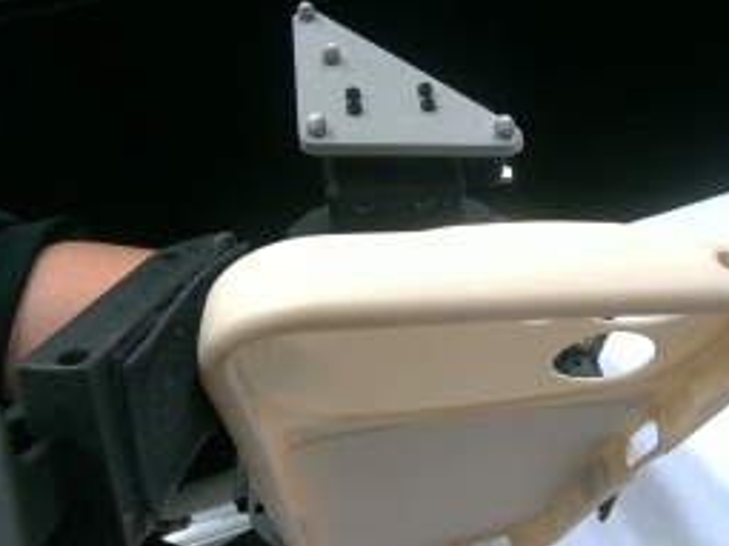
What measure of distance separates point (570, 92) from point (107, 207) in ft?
2.776

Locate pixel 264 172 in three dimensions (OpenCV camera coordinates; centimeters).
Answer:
(-16.8, -17.3, 109.8)

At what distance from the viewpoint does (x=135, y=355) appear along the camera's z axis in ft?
0.244

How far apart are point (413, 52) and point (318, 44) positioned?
93.3cm

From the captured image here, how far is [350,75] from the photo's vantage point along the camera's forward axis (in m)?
0.179

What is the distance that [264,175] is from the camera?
1099 mm

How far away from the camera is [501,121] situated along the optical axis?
0.163 metres

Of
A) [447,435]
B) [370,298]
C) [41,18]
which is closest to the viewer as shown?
[370,298]

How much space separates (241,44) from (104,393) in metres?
1.021

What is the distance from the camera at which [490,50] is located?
108.3cm

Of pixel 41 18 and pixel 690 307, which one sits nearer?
pixel 690 307

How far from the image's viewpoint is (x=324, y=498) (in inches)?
5.40

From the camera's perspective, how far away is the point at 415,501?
0.149 meters

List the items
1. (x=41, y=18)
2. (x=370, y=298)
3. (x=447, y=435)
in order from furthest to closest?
(x=41, y=18) > (x=447, y=435) > (x=370, y=298)

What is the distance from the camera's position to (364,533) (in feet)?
0.516

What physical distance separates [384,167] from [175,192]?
0.959 metres

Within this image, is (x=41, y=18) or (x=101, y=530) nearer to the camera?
(x=101, y=530)

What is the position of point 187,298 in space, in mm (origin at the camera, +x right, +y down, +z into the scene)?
(-23, 3, 86)

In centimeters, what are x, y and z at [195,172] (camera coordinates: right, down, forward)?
(-27.4, -16.6, 106.8)

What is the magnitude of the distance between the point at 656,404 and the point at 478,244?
0.240 ft

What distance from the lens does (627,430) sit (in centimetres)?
13.2

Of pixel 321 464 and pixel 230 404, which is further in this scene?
pixel 321 464

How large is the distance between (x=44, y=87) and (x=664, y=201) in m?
1.157
